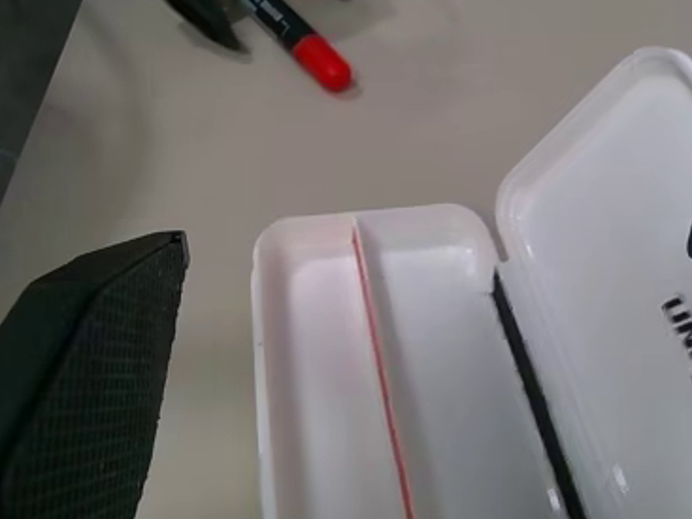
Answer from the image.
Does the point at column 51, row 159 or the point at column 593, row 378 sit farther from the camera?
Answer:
point at column 51, row 159
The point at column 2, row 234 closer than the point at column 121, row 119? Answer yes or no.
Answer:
Yes
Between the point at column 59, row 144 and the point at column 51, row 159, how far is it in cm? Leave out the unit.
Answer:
1.0
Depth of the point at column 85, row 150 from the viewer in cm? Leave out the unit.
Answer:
32.9
